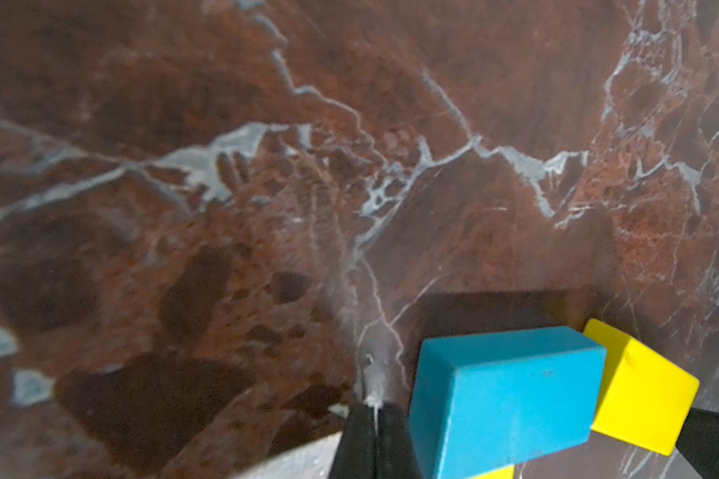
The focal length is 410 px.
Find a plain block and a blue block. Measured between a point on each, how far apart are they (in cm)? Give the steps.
Plain block: pixel (647, 389), depth: about 13.8 cm
Blue block: pixel (506, 391), depth: about 10.4 cm
Gap across the image: about 6.0 cm
Depth gap = 13.8 - 10.4 = 3.4 cm
Straight-line distance = sqrt(gap across the image^2 + depth gap^2) = sqrt(6.0^2 + 3.4^2) = 6.9 cm
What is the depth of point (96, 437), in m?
0.075
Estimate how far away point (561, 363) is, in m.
0.112
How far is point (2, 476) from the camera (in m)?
0.069
